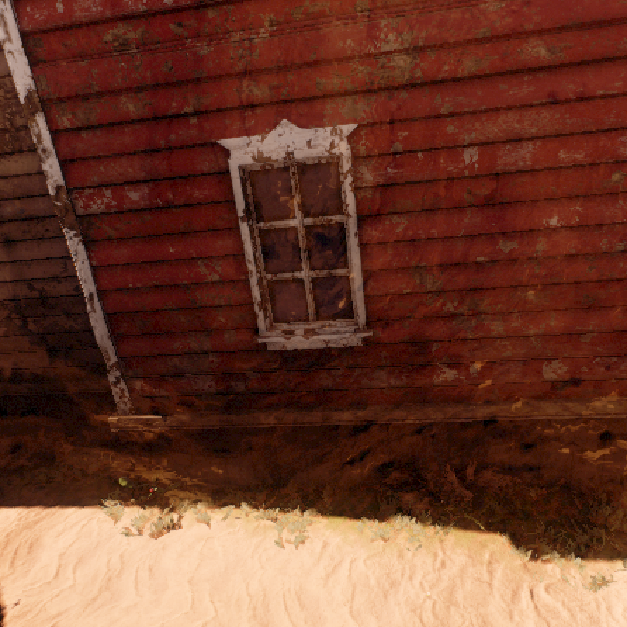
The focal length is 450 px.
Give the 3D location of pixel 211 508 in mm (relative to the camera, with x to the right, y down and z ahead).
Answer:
(-1024, 1997, 4523)

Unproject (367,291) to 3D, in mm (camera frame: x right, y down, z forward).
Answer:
(463, -167, 3745)

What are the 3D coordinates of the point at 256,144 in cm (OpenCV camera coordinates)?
(-41, -126, 356)

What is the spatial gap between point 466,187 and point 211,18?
216cm

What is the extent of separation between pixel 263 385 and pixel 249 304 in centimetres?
79

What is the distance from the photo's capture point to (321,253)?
28.0 ft

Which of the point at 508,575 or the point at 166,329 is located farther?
the point at 166,329

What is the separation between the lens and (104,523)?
455 centimetres

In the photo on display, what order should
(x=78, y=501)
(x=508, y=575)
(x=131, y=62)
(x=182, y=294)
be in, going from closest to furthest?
(x=508, y=575) < (x=131, y=62) < (x=182, y=294) < (x=78, y=501)

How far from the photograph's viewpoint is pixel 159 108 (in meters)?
3.65

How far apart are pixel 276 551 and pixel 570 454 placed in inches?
112

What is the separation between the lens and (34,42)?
3.70 metres

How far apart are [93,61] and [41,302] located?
293cm

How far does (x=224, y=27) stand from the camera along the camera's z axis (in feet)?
11.2

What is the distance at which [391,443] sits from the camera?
4257 millimetres

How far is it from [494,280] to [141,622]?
381 centimetres

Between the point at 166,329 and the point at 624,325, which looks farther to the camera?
the point at 166,329

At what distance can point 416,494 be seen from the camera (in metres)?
4.11

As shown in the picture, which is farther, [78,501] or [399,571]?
[78,501]

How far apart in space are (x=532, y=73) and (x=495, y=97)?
27 centimetres

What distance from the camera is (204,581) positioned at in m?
3.67

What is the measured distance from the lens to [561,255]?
3.37 metres

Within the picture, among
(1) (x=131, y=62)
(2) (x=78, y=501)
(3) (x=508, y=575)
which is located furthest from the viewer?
(2) (x=78, y=501)
